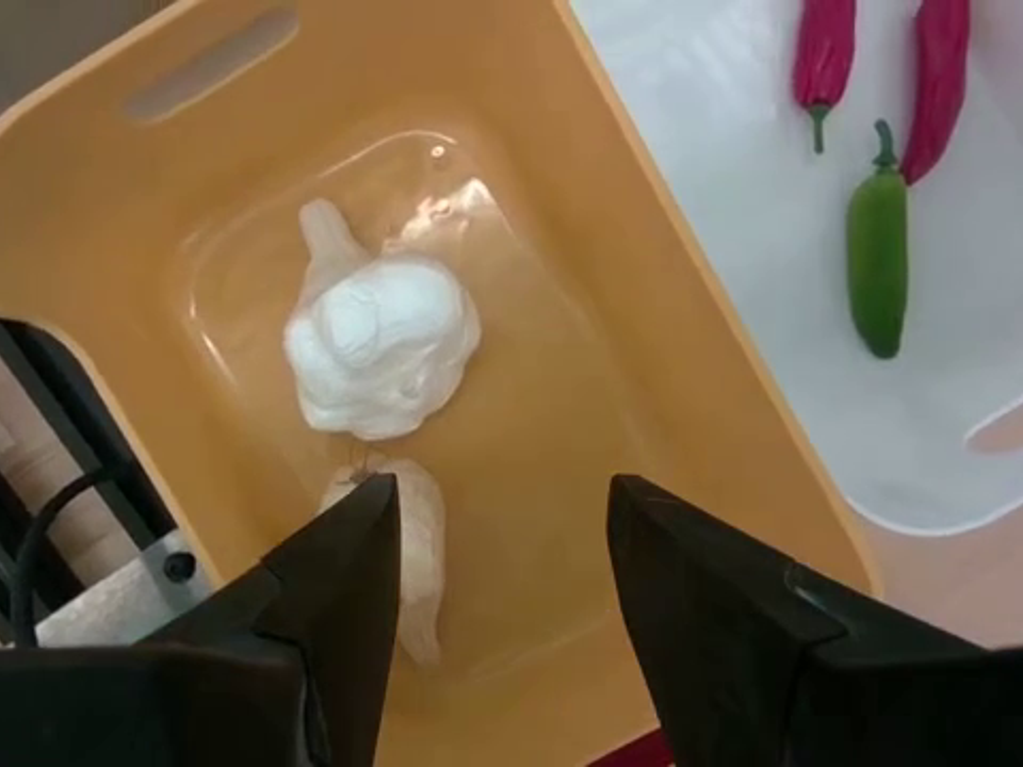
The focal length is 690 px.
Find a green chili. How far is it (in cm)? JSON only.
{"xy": [877, 248], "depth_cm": 20.8}
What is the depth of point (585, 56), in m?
0.144
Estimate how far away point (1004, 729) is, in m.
0.039
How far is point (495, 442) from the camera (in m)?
0.225
